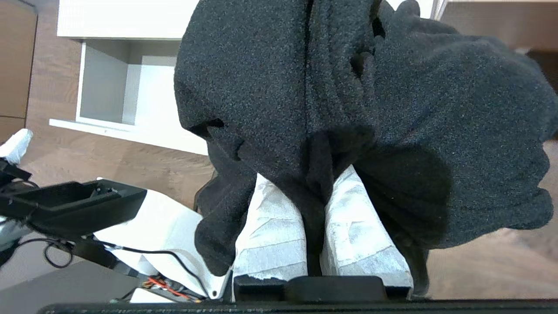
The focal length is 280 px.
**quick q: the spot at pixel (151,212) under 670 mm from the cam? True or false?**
True

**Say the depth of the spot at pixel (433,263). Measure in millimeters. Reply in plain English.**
Estimated at 977 mm.

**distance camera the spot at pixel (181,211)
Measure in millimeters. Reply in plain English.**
Somewhere near 430 mm.

